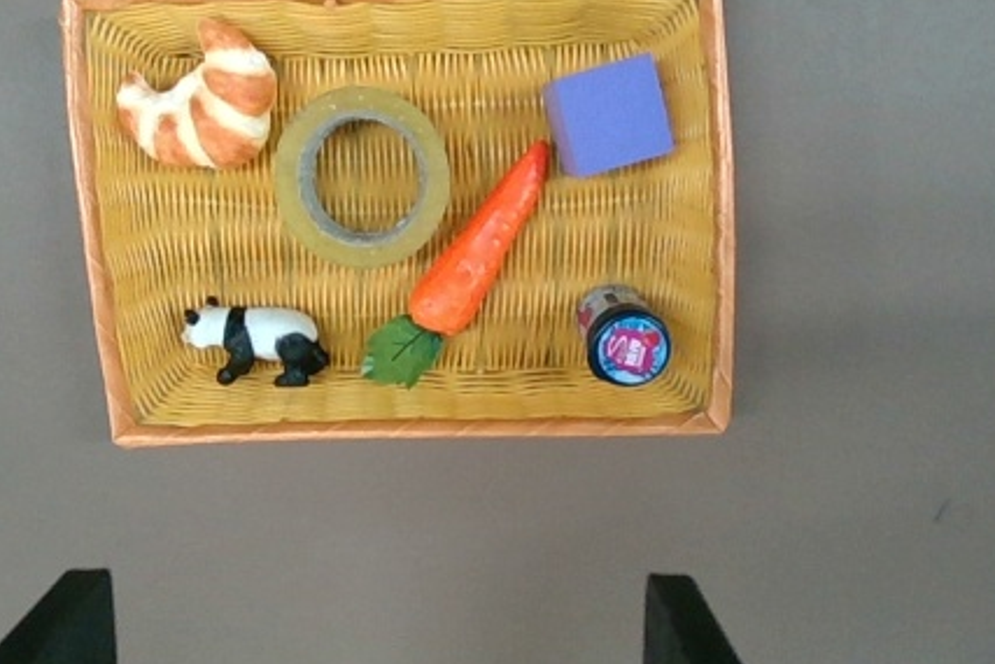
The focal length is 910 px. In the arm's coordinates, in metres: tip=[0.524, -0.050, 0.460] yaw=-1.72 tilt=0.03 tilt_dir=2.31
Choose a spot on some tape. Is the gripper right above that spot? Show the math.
Tape: pixel (294, 175)
Going straight down, the gripper lands at: (434, 310)
Offset right in the picture ≈ -0.085 m
Offset up in the picture ≈ 0.088 m
Picture right, in the arm's axes = (cos(yaw), sin(yaw)) = (cos(-1.72), sin(-1.72)) = (-0.149, -0.989)
Picture up, in the arm's axes = (-sin(yaw), cos(yaw)) = (0.989, -0.149)
Move = offset right * picture right + offset up * picture up = -0.085 * (-0.149, -0.989) + 0.088 * (0.989, -0.149) = (0.100, 0.071) m
Goal = tip + move = (0.524, -0.050) + (0.100, 0.071) = (0.624, 0.021) m
Distance to move = sqrt(0.100^2 + 0.071^2) = 0.123 m
Lined up (within 0.02 m)? 0.123 >= 0.02, so no
